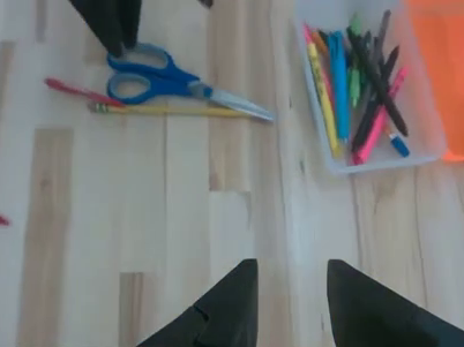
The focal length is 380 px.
**If the yellow pencil located at column 316, row 68 is nudged a bit to the left in the camera view, does the horizontal gap between it and the blue-handled scissors located at column 167, row 81 shrink?**
yes

**If the photo is flipped horizontally, on which side of the blue-handled scissors located at column 167, row 81 would the yellow pencil located at column 316, row 68 appear: left or right?**
left

